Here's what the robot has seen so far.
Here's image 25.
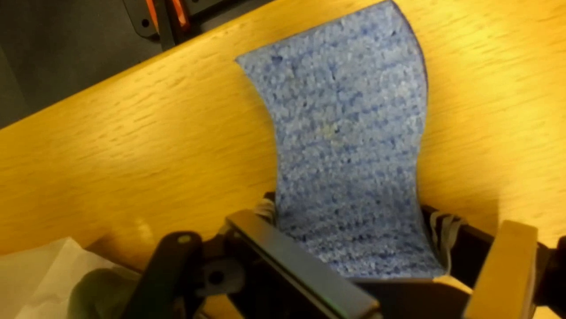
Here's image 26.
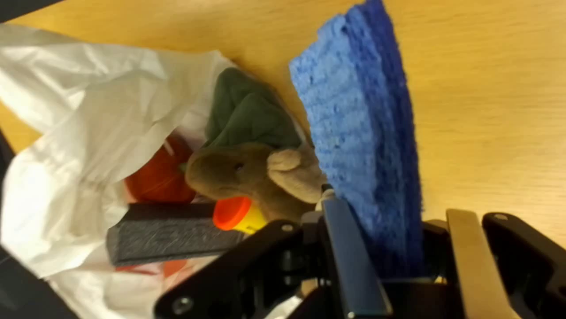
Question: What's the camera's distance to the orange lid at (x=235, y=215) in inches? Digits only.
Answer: 10.9

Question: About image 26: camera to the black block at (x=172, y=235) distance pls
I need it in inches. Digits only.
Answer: 11.6

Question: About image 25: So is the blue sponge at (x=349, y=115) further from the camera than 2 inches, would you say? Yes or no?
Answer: Yes.

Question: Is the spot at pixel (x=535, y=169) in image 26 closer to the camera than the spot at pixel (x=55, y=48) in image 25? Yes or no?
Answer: Yes.

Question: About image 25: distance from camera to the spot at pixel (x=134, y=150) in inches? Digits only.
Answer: 6.7

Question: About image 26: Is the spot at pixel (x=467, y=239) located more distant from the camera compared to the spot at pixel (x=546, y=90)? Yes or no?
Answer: No.

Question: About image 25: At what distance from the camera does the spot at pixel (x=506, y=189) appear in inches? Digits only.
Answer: 5.8

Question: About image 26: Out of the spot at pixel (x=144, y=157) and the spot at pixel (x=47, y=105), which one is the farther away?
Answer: spot at pixel (x=144, y=157)

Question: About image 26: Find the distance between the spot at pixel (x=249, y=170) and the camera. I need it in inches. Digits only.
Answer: 9.4

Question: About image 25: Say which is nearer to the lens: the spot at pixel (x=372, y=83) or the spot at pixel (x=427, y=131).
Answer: spot at pixel (x=372, y=83)

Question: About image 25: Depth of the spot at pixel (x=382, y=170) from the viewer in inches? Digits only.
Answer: 5.3

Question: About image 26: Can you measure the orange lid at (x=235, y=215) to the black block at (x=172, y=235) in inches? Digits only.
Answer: 2.6

